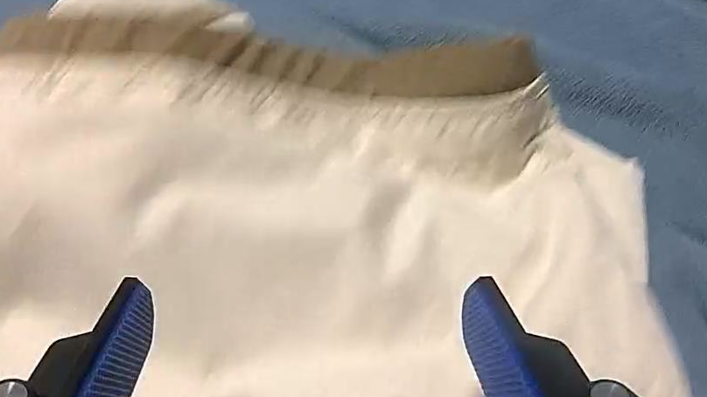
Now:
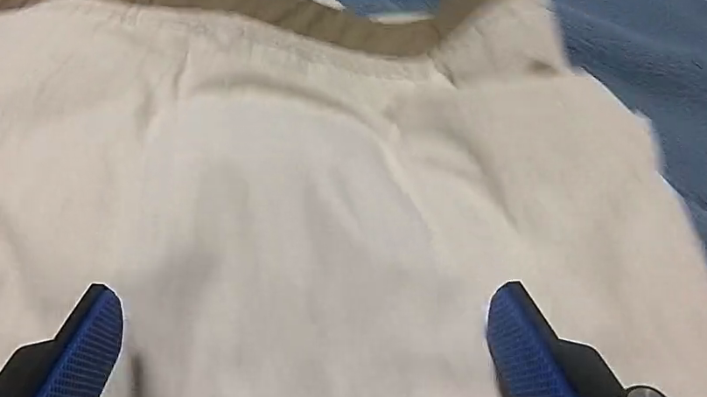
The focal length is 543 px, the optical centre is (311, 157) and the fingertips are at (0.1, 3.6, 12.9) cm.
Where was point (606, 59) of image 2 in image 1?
[600, 99]
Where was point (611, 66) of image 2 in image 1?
[604, 106]
